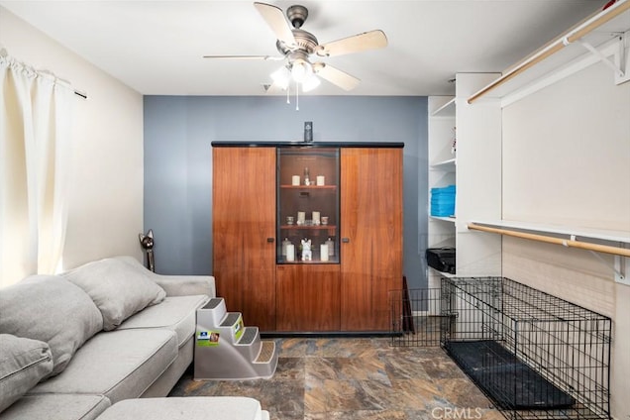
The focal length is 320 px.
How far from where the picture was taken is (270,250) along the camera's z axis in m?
3.05

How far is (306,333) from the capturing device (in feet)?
9.98

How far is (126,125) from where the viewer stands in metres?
3.21

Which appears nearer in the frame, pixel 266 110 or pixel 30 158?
pixel 30 158

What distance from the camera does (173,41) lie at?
2.30 meters

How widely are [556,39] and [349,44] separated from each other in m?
1.60

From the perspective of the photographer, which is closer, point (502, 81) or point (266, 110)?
point (502, 81)

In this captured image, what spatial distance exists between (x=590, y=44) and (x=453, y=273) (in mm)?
1975

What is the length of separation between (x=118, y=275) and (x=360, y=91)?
9.17ft

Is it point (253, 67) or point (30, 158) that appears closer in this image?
point (30, 158)

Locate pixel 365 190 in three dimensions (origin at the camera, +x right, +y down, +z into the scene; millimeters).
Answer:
(479, -185, 3041)

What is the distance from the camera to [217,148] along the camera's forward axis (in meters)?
3.03

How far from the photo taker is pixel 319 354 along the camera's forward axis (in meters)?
2.72

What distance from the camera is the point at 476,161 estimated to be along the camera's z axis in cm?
286

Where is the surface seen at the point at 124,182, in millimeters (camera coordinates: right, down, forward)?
(-1913, -273, 3184)

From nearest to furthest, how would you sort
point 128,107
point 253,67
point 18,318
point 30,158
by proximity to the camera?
point 18,318 < point 30,158 < point 253,67 < point 128,107

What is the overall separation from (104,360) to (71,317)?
0.31m

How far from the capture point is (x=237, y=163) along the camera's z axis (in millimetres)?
3036

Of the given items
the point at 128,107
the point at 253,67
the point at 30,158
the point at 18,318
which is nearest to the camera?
the point at 18,318

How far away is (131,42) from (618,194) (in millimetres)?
3280

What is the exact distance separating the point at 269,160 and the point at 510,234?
2069mm

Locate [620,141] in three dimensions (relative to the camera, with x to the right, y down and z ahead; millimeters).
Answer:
(1687, -380, 1753)

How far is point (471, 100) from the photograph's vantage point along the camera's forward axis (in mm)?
2718
